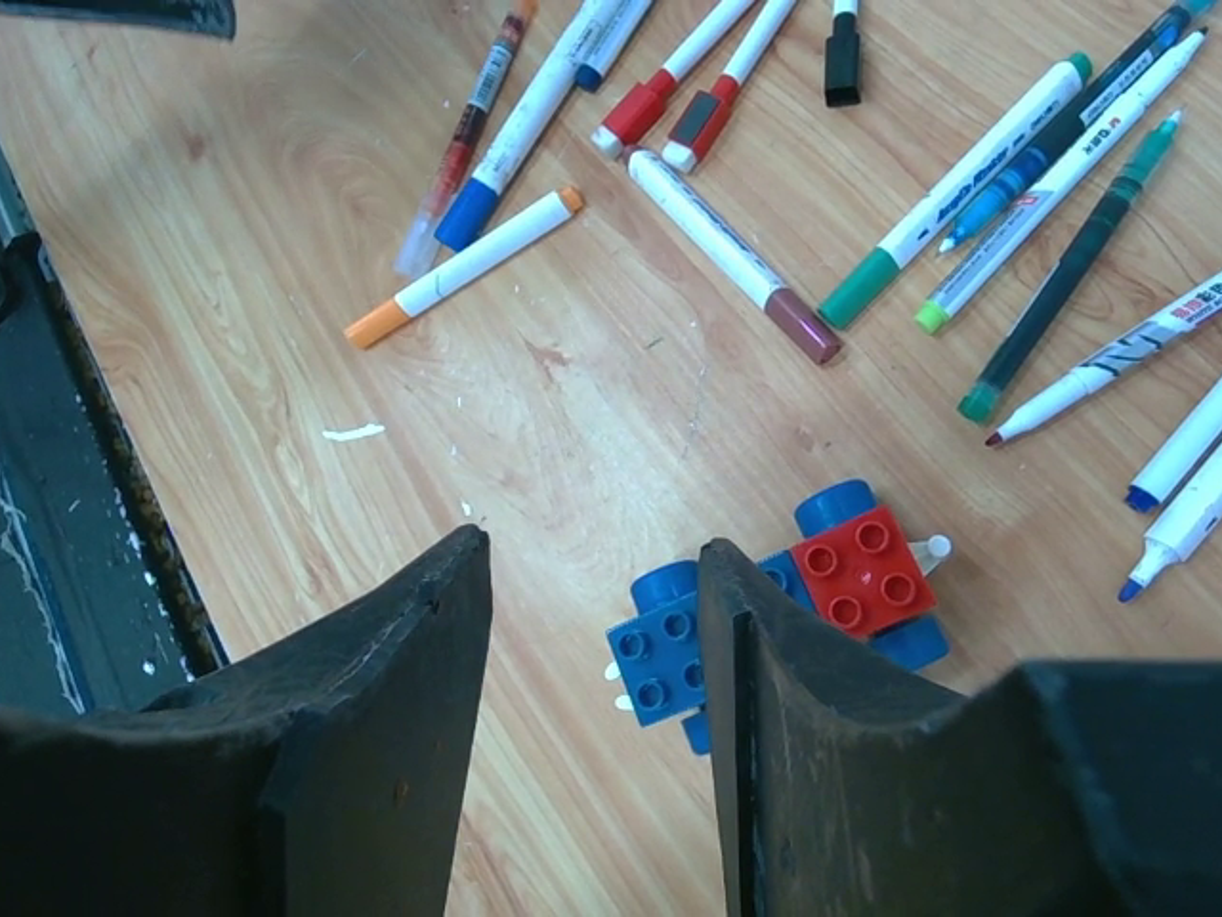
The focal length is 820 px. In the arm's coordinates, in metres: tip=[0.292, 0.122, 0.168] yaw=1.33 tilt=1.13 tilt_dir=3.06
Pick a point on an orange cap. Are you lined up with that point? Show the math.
Orange cap: at (377, 325)
Going straight down, the gripper lands at: (747, 596)
Error right in the picture ≈ -0.162 m
Error up in the picture ≈ 0.123 m
Picture right, in the arm's axes = (cos(yaw), sin(yaw)) = (cos(1.33), sin(1.33)) = (0.238, 0.971)
Picture up, in the arm's axes = (-sin(yaw), cos(yaw)) = (-0.971, 0.238)
Move = error right × picture right + error up × picture up = -0.162 × (0.238, 0.971) + 0.123 × (-0.971, 0.238) = (-0.158, -0.128) m
Target = tip + move = (0.292, 0.122) + (-0.158, -0.128) = (0.134, -0.006) m
Distance to move = √((-0.158)² + (-0.128)²) = 0.203 m
Lined up (within 0.02 m)? 0.203 ≥ 0.02, so no
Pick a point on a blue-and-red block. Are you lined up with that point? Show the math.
Blue-and-red block: at (848, 574)
Going straight down, the gripper lands at: (747, 596)
Error right in the picture ≈ 0.038 m
Error up in the picture ≈ 0.003 m
Picture right, in the arm's axes = (cos(yaw), sin(yaw)) = (cos(1.33), sin(1.33)) = (0.238, 0.971)
Picture up, in the arm's axes = (-sin(yaw), cos(yaw)) = (-0.971, 0.238)
Move = error right × picture right + error up × picture up = 0.038 × (0.238, 0.971) + 0.003 × (-0.971, 0.238) = (0.006, 0.038) m
Target = tip + move = (0.292, 0.122) + (0.006, 0.038) = (0.298, 0.160) m
Distance to move = √(0.006² + 0.038²) = 0.038 m
Lined up (within 0.02 m)? 0.038 ≥ 0.02, so no
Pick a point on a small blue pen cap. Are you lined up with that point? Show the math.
Small blue pen cap: at (466, 218)
Going straight down, the gripper lands at: (747, 596)
Error right in the picture ≈ -0.115 m
Error up in the picture ≈ 0.163 m
Picture right, in the arm's axes = (cos(yaw), sin(yaw)) = (cos(1.33), sin(1.33)) = (0.238, 0.971)
Picture up, in the arm's axes = (-sin(yaw), cos(yaw)) = (-0.971, 0.238)
Move = error right × picture right + error up × picture up = -0.115 × (0.238, 0.971) + 0.163 × (-0.971, 0.238) = (-0.186, -0.073) m
Target = tip + move = (0.292, 0.122) + (-0.186, -0.073) = (0.106, 0.049) m
Distance to move = √((-0.186)² + (-0.073)²) = 0.200 m
Lined up (within 0.02 m)? 0.200 ≥ 0.02, so no
